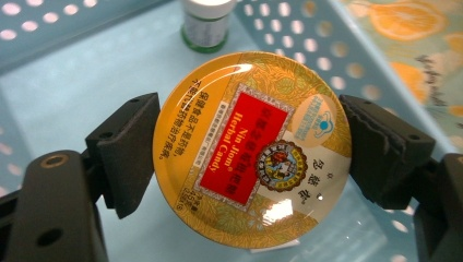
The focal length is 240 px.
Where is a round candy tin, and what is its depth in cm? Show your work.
Position in the image: (251, 141)
Endpoints: (153, 150), (349, 150)
Size in the image = 349 - 153 = 196 px
Physical size ≈ 6.4 cm
Distance from the camera = focal length * physical size / size in the image = 240 * 6.4 / 196 = 7.8 cm
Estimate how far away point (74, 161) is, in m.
0.067
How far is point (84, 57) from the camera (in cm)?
18.5
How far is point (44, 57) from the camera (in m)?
0.182
